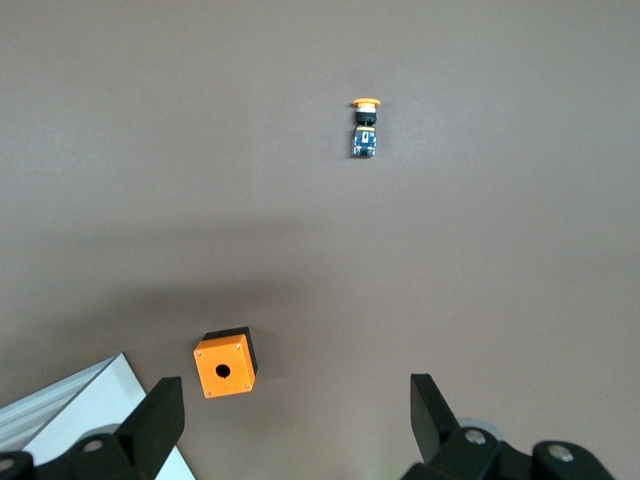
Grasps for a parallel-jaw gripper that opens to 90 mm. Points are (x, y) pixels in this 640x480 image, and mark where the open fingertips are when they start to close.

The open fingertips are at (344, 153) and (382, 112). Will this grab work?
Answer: Yes

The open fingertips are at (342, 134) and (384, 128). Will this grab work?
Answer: Yes

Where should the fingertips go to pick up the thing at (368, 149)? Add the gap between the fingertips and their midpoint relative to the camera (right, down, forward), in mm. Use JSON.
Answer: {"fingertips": [[348, 127], [381, 129]], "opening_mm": 48, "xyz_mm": [62, -164, 561]}

